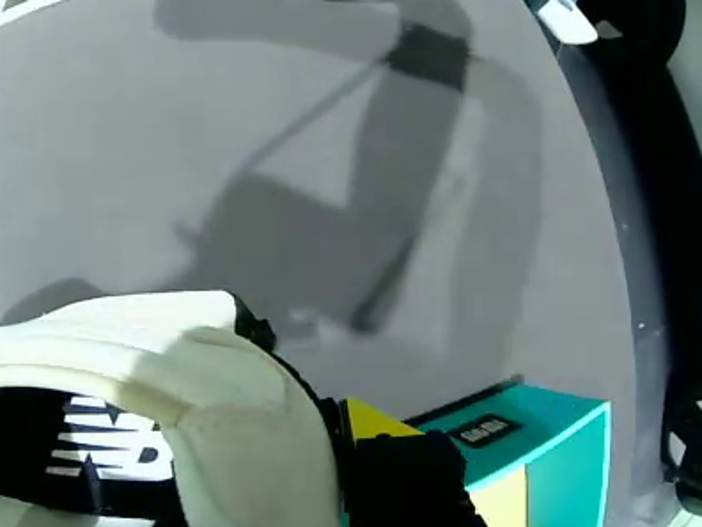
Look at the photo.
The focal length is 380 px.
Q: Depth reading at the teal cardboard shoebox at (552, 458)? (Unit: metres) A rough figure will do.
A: 0.35 metres
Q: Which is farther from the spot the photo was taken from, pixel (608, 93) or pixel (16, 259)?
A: pixel (608, 93)
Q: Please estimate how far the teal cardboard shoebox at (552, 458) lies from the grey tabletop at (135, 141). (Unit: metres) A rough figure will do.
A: 0.58 metres
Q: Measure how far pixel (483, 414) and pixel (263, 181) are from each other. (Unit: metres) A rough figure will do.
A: 0.32 metres
